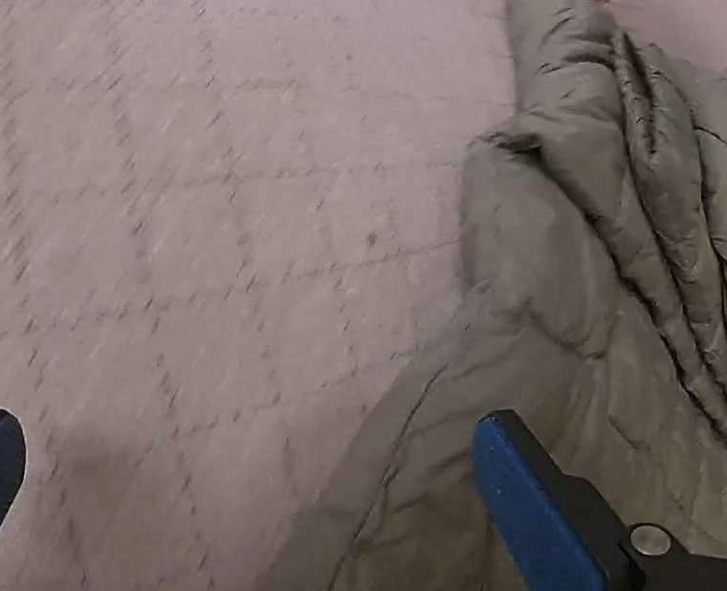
Compute the depth of the point at (320, 177) in camera coordinates. Roughly is fine.
Approx. 21 cm

Depth estimate for the point at (344, 344), please. Roughly is fine.
Approx. 20 cm

What's the depth of the point at (438, 342) in this frame? Roughly is fine.
Approx. 19 cm

